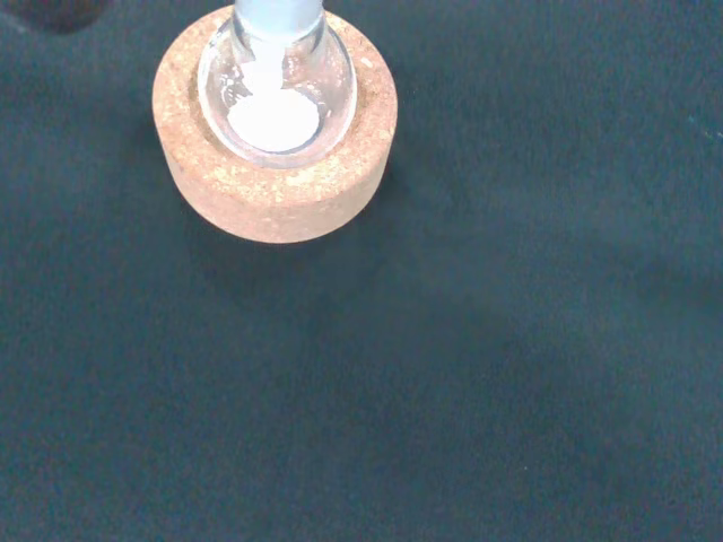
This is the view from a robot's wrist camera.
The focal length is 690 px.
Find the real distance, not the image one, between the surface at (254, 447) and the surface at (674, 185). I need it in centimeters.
18.4 centimeters.
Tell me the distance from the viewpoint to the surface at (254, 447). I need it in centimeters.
21.5 centimeters.
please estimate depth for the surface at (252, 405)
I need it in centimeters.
21.9 centimeters.
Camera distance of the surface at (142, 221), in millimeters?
236 millimeters.
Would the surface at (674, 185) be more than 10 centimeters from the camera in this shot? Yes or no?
Yes.
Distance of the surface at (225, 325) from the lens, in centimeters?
22.7 centimeters.
